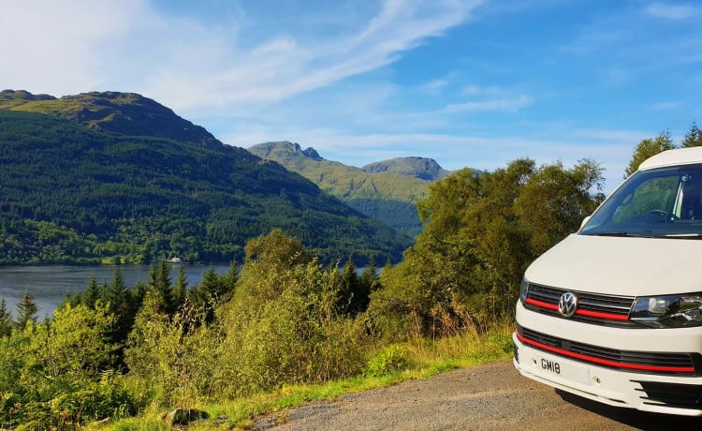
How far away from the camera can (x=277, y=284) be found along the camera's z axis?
33.9 meters

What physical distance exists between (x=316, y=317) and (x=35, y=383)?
491 cm

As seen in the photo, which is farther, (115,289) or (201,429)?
(115,289)

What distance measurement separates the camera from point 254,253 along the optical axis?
48281 mm

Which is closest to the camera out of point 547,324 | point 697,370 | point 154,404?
point 697,370

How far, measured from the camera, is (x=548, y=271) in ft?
16.3

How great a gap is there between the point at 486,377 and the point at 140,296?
5623 cm

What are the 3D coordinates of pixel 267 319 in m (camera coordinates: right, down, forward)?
(-1.54, 1.90, 9.18)

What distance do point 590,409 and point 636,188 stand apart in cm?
265

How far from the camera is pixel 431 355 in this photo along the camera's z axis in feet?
30.0

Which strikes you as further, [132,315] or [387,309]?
[132,315]

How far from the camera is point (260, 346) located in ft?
28.3

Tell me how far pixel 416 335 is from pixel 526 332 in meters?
6.59

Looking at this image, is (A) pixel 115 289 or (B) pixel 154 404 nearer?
(B) pixel 154 404

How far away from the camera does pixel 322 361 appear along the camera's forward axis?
28.6 feet

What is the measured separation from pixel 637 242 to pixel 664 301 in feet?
3.54

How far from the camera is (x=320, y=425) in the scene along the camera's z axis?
5391mm

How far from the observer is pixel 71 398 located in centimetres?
668

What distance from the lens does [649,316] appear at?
3.96 m

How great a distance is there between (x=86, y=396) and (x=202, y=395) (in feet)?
6.35

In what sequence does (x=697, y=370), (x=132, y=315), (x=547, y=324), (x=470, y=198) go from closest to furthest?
(x=697, y=370) → (x=547, y=324) → (x=470, y=198) → (x=132, y=315)

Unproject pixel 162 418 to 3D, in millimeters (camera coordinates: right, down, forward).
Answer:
(-2252, 2420, 5953)

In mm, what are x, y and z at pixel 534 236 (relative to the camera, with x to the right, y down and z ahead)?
(11546, 1322, 31297)
